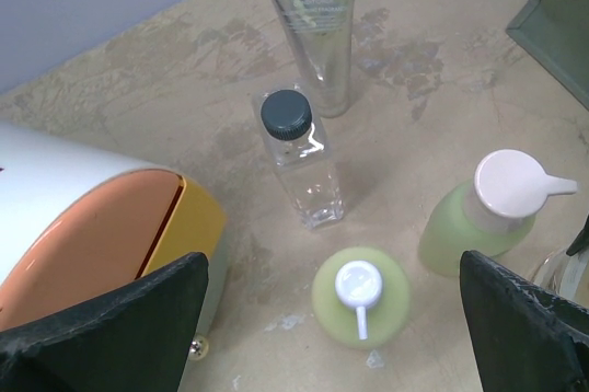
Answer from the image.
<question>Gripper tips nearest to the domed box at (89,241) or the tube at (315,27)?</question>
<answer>The domed box</answer>
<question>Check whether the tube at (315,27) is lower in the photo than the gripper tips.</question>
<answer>No</answer>
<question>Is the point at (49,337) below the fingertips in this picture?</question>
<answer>Yes</answer>
